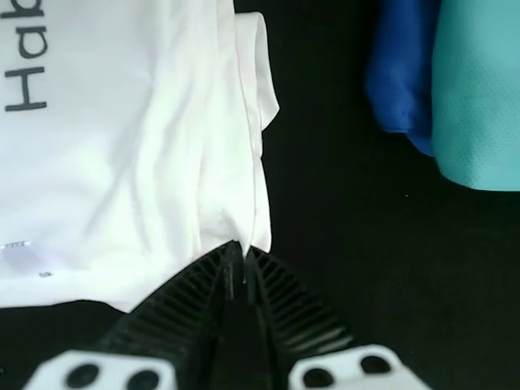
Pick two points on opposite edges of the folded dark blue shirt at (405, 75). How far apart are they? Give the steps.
Physical size: about 2.6 cm
Edges: (367, 74), (431, 77)
Apparent size = sqrt((431 - 367)^2 + (77 - 74)^2) = 64 px
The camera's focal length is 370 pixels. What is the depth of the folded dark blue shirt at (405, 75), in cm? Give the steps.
Distance = focal length * physical size / apparent size = 370 * 2.6 / 64 = 15.0 cm
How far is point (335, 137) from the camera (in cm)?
17.5
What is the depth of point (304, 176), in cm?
18.0
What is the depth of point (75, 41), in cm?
14.1
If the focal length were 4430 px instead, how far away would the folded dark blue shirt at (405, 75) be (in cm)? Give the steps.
Distance = focal length * physical size / apparent size = 4430 * 2.6 / 64 = 180.0 cm
